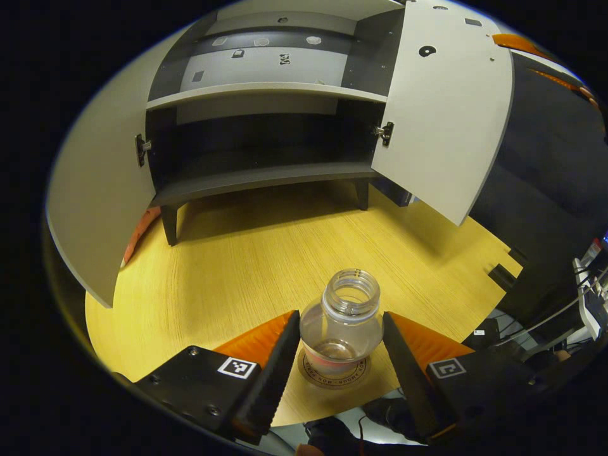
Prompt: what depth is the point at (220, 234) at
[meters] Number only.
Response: 0.399

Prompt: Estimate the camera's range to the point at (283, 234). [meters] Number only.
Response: 0.403

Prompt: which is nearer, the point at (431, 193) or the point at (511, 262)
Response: point at (431, 193)

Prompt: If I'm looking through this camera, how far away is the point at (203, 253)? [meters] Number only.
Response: 0.357

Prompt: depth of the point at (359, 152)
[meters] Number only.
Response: 0.456

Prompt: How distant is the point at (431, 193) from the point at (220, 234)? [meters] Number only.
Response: 0.406

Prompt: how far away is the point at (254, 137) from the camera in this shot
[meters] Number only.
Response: 0.534

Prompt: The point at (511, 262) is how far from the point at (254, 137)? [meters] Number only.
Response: 0.839

